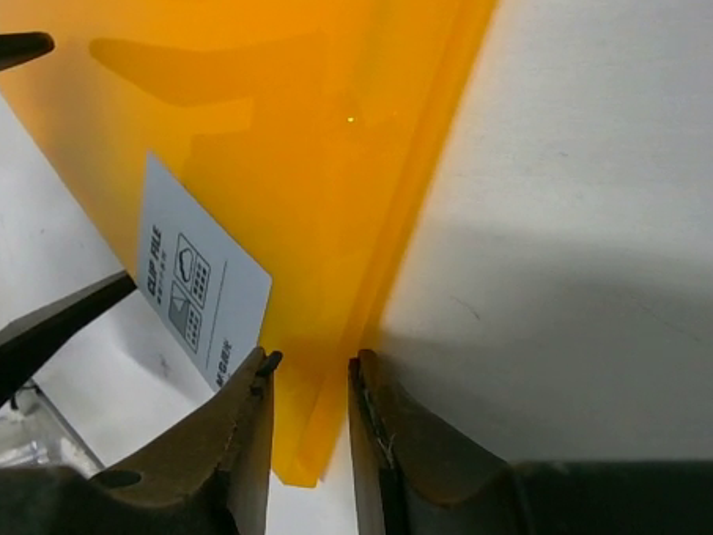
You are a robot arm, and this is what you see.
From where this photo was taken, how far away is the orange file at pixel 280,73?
14.0 centimetres
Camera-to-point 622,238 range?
9.5 centimetres
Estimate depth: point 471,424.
12.6 centimetres
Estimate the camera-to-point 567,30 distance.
9.4 centimetres
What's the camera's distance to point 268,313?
16.6 centimetres
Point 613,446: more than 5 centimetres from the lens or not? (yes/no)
Yes
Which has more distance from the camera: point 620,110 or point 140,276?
Point 140,276
